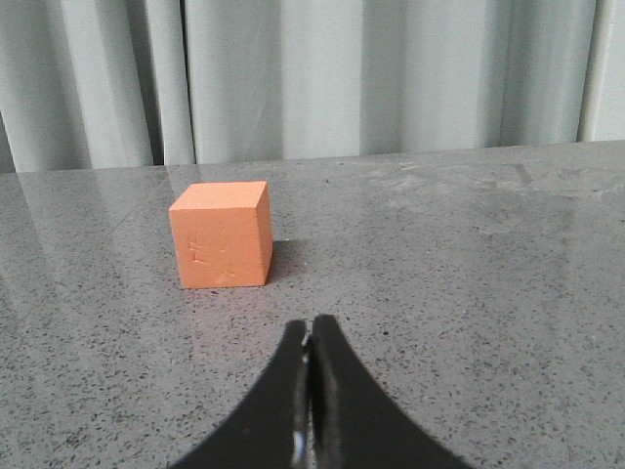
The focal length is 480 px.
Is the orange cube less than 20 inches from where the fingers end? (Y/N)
Y.

